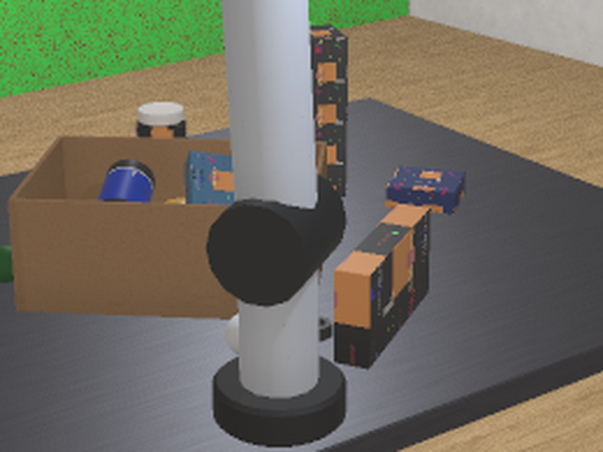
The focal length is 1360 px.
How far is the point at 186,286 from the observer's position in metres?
1.348

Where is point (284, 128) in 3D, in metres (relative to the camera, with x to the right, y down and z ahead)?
(-0.014, -0.076, 1.059)

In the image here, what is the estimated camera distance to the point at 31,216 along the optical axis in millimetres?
1333

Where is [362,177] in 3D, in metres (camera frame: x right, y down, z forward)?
(0.078, -0.062, 1.731)

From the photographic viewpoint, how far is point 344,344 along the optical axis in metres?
1.263

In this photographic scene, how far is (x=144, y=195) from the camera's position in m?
1.444

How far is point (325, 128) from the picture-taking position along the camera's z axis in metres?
1.625

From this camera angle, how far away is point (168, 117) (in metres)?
1.668

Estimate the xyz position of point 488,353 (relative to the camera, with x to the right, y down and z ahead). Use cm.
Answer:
(17.4, 11.9, 129.3)

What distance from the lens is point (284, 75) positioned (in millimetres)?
1044

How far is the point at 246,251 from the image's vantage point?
1086 millimetres

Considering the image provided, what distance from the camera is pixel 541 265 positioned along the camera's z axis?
4.853ft
